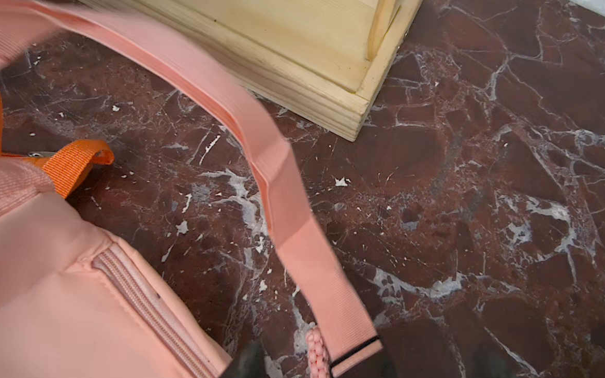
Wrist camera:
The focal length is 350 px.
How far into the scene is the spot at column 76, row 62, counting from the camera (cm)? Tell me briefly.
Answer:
The spot at column 76, row 62 is at a depth of 37.0 centimetres.
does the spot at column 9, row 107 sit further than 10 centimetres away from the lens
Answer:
Yes
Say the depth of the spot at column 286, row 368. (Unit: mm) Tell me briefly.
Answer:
Measured from the camera, the spot at column 286, row 368 is 289 millimetres away.
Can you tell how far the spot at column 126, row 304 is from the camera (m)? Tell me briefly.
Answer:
The spot at column 126, row 304 sits 0.232 metres from the camera.
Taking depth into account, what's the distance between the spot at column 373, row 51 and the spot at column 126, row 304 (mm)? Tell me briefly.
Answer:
The spot at column 373, row 51 and the spot at column 126, row 304 are 300 millimetres apart.
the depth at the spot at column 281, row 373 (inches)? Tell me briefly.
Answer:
The spot at column 281, row 373 sits 11.3 inches from the camera.
